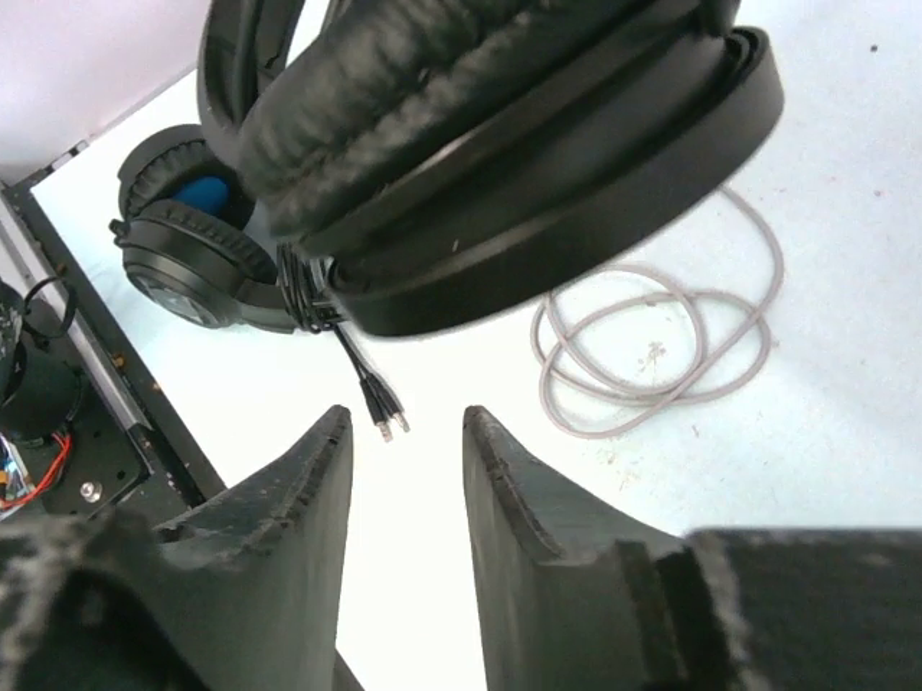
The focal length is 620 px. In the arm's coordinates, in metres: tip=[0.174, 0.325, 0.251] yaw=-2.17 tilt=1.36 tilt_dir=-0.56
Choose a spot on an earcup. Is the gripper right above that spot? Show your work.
Earcup: pixel (239, 251)
Going straight down, the gripper lands at: (500, 560)
Gap right in the picture: about -0.145 m
Gap up in the picture: about 0.184 m
Picture right, in the arm's axes = (cos(yaw), sin(yaw)) = (cos(-2.17), sin(-2.17)) = (-0.564, -0.826)
Picture up, in the arm's axes = (-sin(yaw), cos(yaw)) = (0.826, -0.564)
Move = gap right * picture right + gap up * picture up = -0.145 * (-0.564, -0.826) + 0.184 * (0.826, -0.564) = (0.234, 0.016) m
Target = tip + move = (0.174, 0.325) + (0.234, 0.016) = (0.408, 0.341) m
Distance to move = sqrt(0.234^2 + 0.016^2) = 0.235 m
Lined up (within 0.02 m)? 0.235 >= 0.02, so no
